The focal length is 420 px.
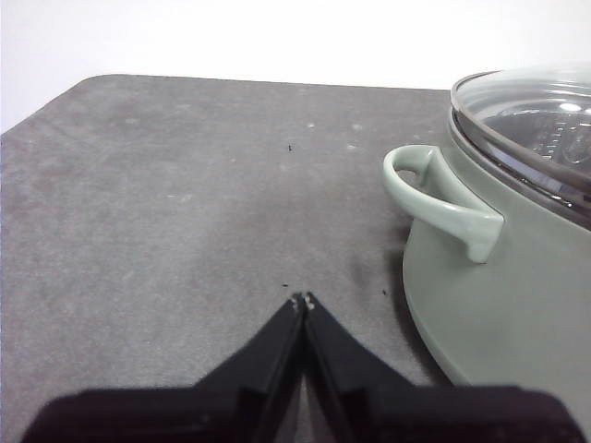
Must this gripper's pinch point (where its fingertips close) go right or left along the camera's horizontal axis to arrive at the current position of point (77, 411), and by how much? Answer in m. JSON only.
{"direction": "left", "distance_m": 0.029}

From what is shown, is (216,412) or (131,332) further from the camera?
(131,332)

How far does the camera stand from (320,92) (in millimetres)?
696

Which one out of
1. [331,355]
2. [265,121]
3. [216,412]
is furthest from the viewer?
[265,121]

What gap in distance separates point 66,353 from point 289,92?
0.538 metres

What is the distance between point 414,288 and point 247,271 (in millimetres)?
125

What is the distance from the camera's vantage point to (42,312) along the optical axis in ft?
0.890

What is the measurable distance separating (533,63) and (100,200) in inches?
28.88

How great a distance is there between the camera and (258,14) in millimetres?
680

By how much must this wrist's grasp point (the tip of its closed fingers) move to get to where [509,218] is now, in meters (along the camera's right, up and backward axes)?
(0.084, 0.028, -0.039)

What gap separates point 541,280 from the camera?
6.45 inches

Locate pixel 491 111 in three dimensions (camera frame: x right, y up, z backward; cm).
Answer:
(11.7, 6.9, -26.1)

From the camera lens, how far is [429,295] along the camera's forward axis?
0.755 ft

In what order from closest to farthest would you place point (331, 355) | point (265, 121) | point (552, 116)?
point (331, 355), point (552, 116), point (265, 121)

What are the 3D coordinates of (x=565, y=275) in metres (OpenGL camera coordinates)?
(0.097, -0.020, -0.155)

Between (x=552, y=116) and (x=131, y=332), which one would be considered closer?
(x=131, y=332)

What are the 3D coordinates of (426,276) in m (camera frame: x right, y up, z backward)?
(0.069, -0.030, -0.235)

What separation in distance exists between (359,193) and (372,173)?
0.168 feet

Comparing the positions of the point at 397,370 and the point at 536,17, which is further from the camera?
the point at 536,17

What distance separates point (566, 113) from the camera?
0.946ft

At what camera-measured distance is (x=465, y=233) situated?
17.9 centimetres

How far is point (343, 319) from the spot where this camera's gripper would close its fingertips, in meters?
0.155

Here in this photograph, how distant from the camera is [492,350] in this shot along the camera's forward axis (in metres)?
0.192

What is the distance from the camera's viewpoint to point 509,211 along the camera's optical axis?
171mm

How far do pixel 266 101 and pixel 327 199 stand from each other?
29.3 centimetres

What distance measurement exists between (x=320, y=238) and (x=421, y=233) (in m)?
0.124

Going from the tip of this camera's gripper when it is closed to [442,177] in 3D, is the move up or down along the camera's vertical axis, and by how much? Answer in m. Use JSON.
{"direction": "up", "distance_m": 0.049}
